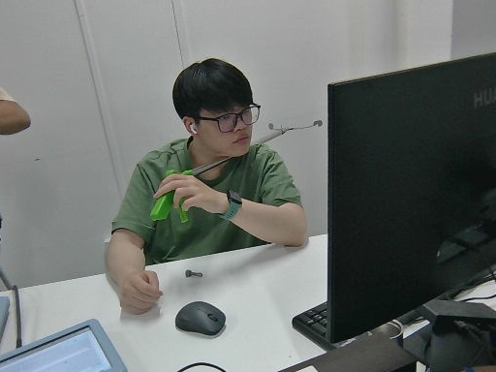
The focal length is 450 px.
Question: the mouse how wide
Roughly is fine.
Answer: 6 centimeters.

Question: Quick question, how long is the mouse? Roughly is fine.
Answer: 10 centimeters.

